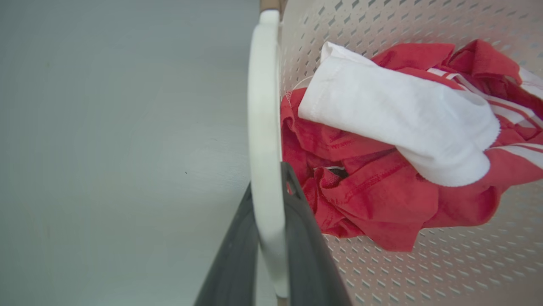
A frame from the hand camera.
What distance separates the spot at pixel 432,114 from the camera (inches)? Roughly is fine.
Approximately 5 inches.
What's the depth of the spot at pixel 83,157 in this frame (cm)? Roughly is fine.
Approximately 23 centimetres.
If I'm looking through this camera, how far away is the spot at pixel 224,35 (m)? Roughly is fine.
The spot at pixel 224,35 sits about 0.25 metres away.
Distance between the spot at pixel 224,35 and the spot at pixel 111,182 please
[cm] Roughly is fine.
It's about 22 centimetres.
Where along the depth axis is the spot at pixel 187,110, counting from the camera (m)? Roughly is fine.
Approximately 0.25 metres.
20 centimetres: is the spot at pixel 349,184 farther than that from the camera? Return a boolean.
false
